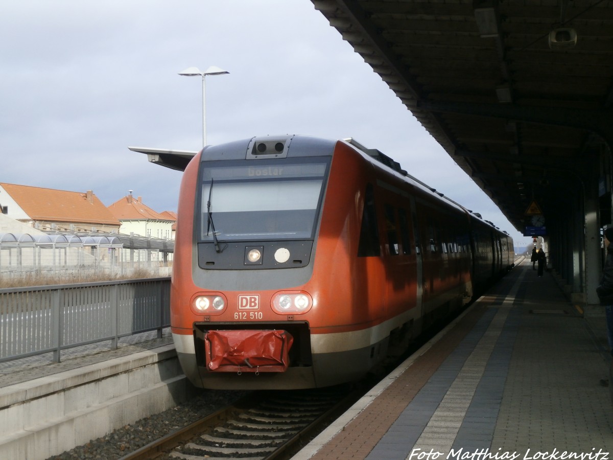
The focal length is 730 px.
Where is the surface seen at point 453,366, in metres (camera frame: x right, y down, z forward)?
(1.85, 1.70, 9.17)

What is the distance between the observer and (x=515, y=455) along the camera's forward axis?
16.9 ft

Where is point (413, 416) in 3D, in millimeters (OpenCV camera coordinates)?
(939, 1634, 6426)

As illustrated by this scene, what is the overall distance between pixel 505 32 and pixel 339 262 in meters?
4.21

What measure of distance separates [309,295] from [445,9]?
13.5 feet

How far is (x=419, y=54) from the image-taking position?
1098cm

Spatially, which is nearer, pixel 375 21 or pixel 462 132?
pixel 375 21

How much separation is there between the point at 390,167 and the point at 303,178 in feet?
8.71

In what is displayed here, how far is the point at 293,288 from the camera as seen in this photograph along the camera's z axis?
7.41 m

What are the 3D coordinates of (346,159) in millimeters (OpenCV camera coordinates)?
(444, -777, 8102)

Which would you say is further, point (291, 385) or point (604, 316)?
point (604, 316)

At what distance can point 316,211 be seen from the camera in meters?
7.80

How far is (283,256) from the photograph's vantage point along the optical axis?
301 inches

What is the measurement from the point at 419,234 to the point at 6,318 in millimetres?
6070

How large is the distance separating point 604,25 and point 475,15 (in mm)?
1932

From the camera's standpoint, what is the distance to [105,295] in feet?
31.1

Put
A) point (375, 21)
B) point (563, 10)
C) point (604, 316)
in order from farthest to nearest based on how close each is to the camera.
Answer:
point (604, 316)
point (375, 21)
point (563, 10)

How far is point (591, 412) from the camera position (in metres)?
6.62

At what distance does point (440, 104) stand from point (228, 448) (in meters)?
7.52

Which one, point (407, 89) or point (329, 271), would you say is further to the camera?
point (407, 89)

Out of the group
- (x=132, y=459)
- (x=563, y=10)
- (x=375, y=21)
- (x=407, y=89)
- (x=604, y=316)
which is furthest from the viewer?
(x=604, y=316)

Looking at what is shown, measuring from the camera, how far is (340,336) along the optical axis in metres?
7.48

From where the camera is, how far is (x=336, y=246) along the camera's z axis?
761cm
